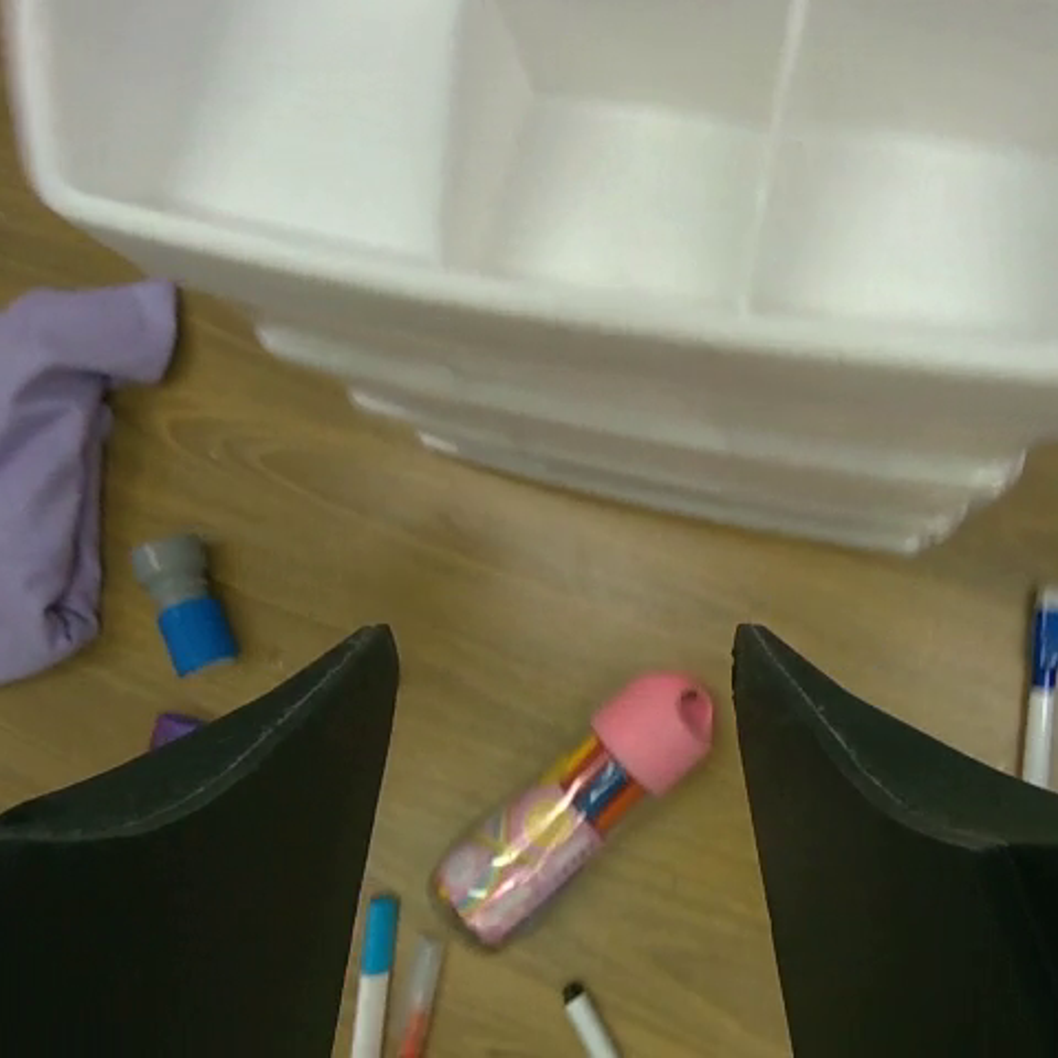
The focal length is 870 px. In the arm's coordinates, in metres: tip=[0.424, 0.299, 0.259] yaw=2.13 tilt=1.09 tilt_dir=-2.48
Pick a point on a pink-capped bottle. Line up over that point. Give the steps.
Pink-capped bottle: pixel (651, 732)
Spot straight below the gripper: (684, 687)
Error right in the image ≈ -0.013 m
Error up in the image ≈ -0.018 m
Image right, in the arm's axes = (cos(yaw), sin(yaw)) = (cos(2.13), sin(2.13)) = (-0.531, 0.848)
Image up, in the arm's axes = (-sin(yaw), cos(yaw)) = (-0.848, -0.531)
Move = error right × image right + error up × image up = -0.013 × (-0.531, 0.848) + (-0.018) × (-0.848, -0.531) = (0.022, -0.001) m
Goal = tip + move = (0.424, 0.299) + (0.022, -0.001) = (0.446, 0.298) m
Distance to move = √(0.022² + (-0.001)²) = 0.022 m
Lined up to begin with (within 0.02 m)? 0.022 ≥ 0.02, so no
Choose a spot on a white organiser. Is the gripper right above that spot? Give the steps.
White organiser: pixel (750, 263)
Spot straight below the gripper: (684, 687)
Error right in the image ≈ 0.036 m
Error up in the image ≈ 0.081 m
Image right, in the arm's axes = (cos(yaw), sin(yaw)) = (cos(2.13), sin(2.13)) = (-0.531, 0.848)
Image up, in the arm's axes = (-sin(yaw), cos(yaw)) = (-0.848, -0.531)
Move = error right × image right + error up × image up = 0.036 × (-0.531, 0.848) + 0.081 × (-0.848, -0.531) = (-0.088, -0.012) m
Goal = tip + move = (0.424, 0.299) + (-0.088, -0.012) = (0.336, 0.287) m
Distance to move = √((-0.088)² + (-0.012)²) = 0.089 m
Lined up (within 0.02 m)? 0.089 ≥ 0.02, so no
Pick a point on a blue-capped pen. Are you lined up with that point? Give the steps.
Blue-capped pen: pixel (1054, 607)
Spot straight below the gripper: (684, 687)
Error right in the image ≈ 0.146 m
Error up in the image ≈ 0.029 m
Image right, in the arm's axes = (cos(yaw), sin(yaw)) = (cos(2.13), sin(2.13)) = (-0.531, 0.848)
Image up, in the arm's axes = (-sin(yaw), cos(yaw)) = (-0.848, -0.531)
Move = error right × image right + error up × image up = 0.146 × (-0.531, 0.848) + 0.029 × (-0.848, -0.531) = (-0.102, 0.108) m
Goal = tip + move = (0.424, 0.299) + (-0.102, 0.108) = (0.322, 0.407) m
Distance to move = √((-0.102)² + 0.108²) = 0.149 m
Lined up (within 0.02 m)? 0.149 ≥ 0.02, so no
